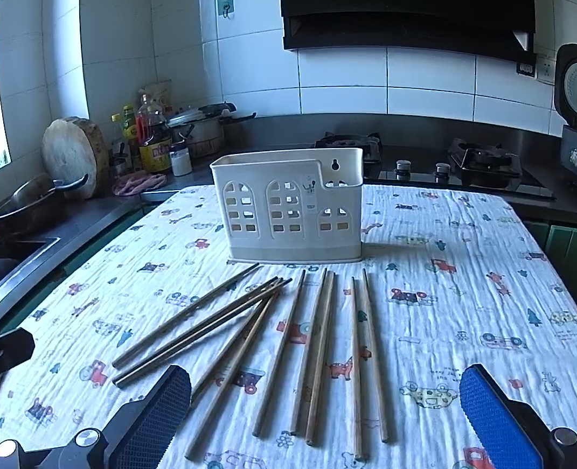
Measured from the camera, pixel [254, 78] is 1228 millimeters away.
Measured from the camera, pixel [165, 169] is 1093 millimeters away.
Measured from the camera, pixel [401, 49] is 1023 millimeters away.
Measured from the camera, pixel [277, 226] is 439 millimeters away.
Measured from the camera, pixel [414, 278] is 397 millimeters away.
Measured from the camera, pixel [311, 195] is 409 millimeters away.
